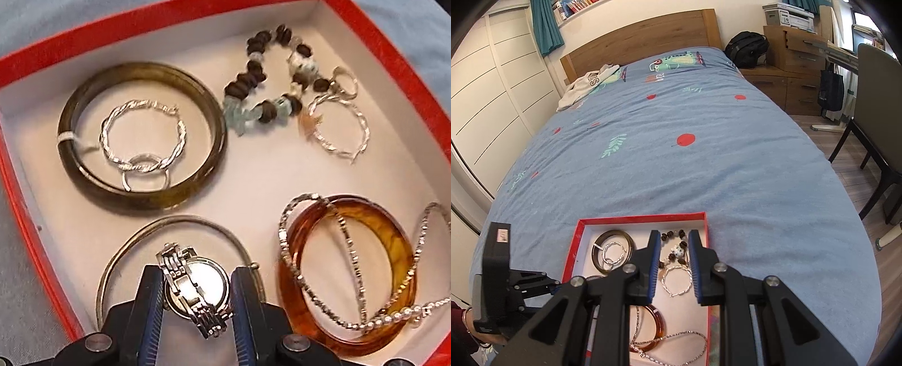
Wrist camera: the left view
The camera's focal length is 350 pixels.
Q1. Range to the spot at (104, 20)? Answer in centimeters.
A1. Roughly 13.1 centimeters from the viewpoint.

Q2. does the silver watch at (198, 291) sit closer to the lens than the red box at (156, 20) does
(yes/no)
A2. Yes.

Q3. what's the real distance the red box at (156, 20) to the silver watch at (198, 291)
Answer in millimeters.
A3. Looks like 122 millimeters.

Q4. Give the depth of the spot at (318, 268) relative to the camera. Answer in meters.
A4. That's 0.152 meters.

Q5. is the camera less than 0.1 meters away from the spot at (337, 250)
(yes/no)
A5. No.

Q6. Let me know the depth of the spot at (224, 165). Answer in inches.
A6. The depth is 6.3 inches.

